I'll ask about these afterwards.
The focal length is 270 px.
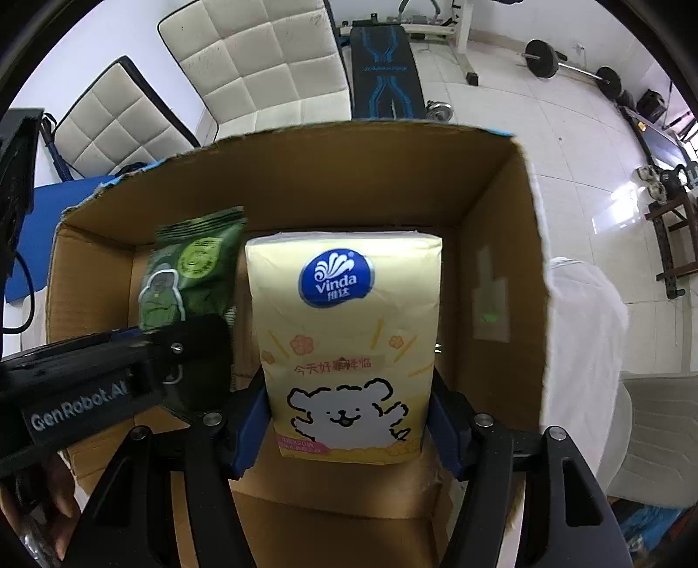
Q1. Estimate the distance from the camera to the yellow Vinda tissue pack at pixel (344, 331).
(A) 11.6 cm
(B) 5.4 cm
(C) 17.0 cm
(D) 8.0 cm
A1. (D)

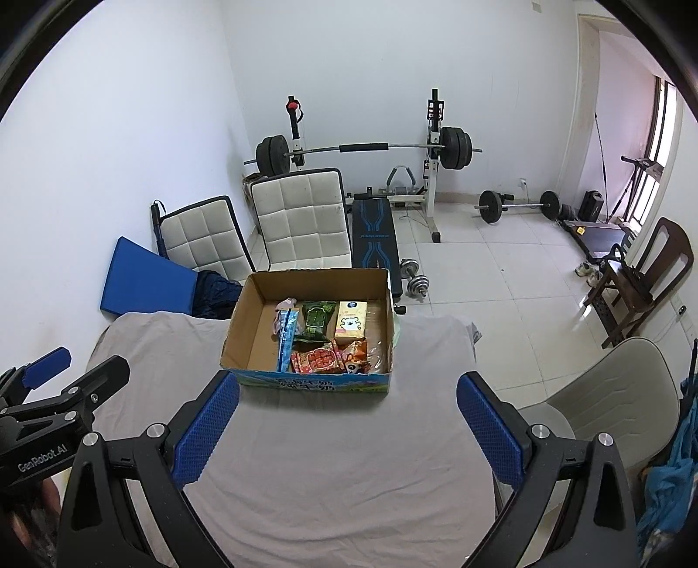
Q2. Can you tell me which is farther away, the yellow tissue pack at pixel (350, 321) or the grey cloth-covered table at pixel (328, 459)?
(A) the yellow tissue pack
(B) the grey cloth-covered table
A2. (A)

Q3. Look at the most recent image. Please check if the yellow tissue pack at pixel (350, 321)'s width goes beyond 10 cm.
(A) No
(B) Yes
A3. (A)

